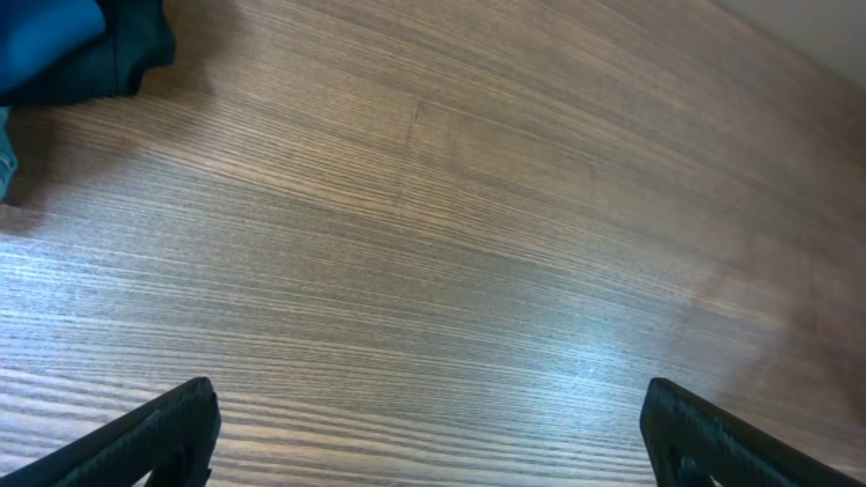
What is the current distance between the fingertips and the blue cloth seen at x=46, y=26?
Approx. 222 mm
